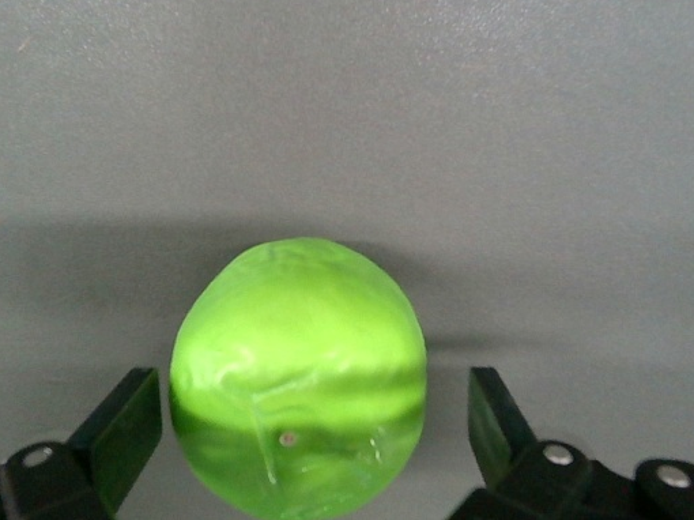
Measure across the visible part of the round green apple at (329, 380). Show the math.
Physical size ≈ 6.8 cm
Edge pixels: (170, 380), (425, 380)
Size in pixels = 425 - 170 = 255 px
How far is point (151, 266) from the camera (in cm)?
19.0
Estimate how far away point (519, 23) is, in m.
0.179
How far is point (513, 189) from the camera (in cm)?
18.7
